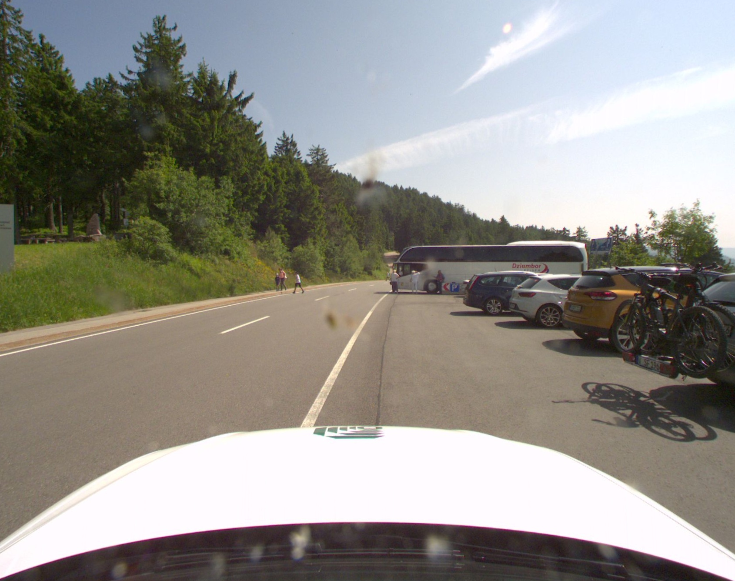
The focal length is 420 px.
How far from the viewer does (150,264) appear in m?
21.6

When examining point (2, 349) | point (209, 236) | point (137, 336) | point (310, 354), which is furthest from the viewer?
point (209, 236)

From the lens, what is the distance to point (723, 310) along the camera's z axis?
4.51 meters

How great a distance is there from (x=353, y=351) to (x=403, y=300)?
14.4 m

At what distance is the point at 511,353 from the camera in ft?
25.9

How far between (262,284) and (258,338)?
24.6 meters

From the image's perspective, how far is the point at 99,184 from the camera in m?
39.7

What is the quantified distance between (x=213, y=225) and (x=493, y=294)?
2083 centimetres

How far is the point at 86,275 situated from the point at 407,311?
12.6m

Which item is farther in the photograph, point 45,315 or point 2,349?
point 45,315

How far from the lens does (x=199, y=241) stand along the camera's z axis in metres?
27.3

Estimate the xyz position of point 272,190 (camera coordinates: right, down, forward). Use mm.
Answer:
(-12563, -12750, 52913)

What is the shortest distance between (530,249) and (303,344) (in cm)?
2395

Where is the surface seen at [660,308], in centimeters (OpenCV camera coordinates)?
(355, 20, 542)

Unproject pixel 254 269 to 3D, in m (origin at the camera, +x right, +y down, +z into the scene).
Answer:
(-10.02, -1.86, 36.16)

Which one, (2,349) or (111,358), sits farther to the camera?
(2,349)

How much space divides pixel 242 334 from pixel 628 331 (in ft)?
25.8

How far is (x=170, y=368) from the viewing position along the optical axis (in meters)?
6.59

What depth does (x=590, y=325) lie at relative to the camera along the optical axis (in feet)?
27.4

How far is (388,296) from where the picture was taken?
85.1 ft

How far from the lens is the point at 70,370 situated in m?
6.49

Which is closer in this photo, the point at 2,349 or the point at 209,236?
the point at 2,349

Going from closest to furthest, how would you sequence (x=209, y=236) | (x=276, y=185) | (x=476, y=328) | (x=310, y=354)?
(x=310, y=354)
(x=476, y=328)
(x=209, y=236)
(x=276, y=185)
